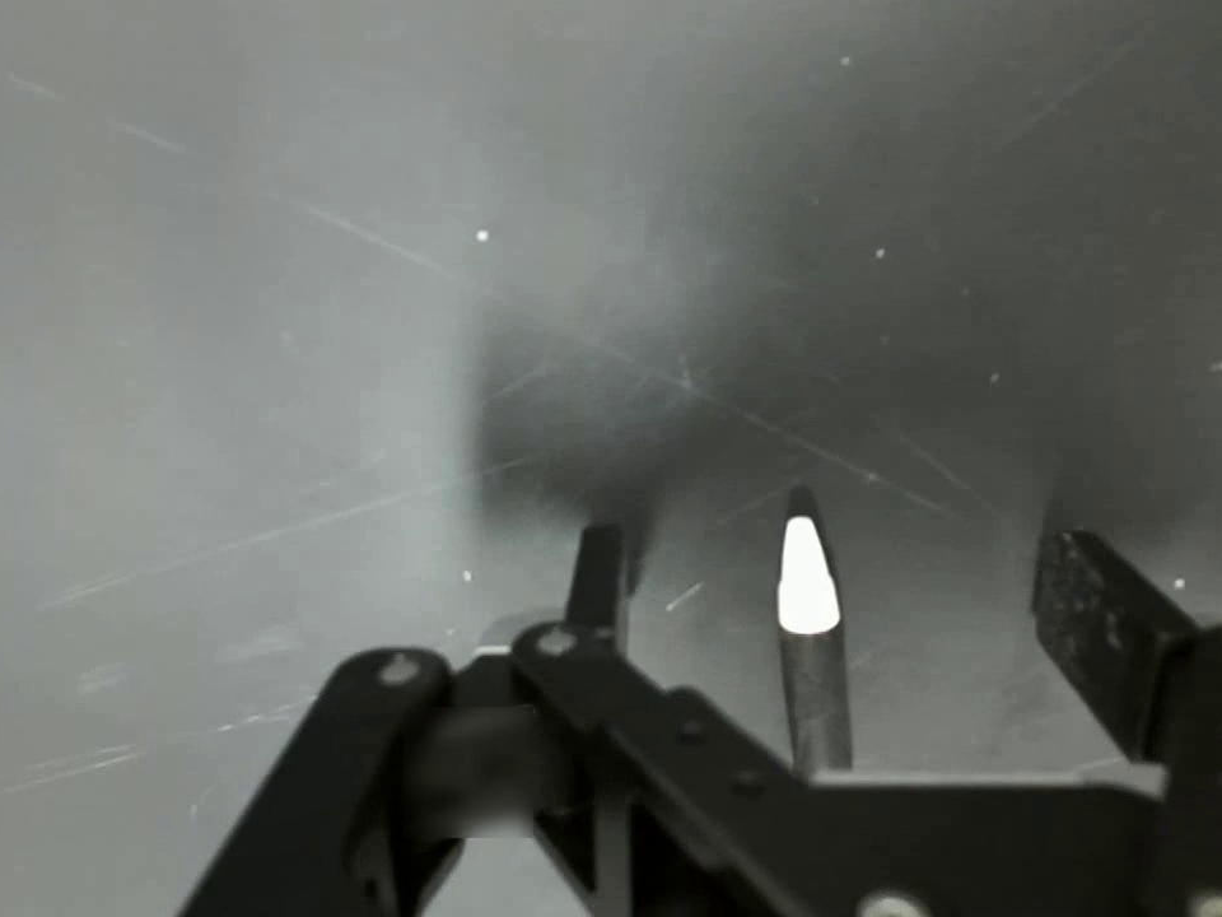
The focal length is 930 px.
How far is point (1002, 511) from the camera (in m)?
0.17
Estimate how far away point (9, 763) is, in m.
0.18
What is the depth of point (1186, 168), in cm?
14.9
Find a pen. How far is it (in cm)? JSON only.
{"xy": [814, 662], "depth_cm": 17.5}
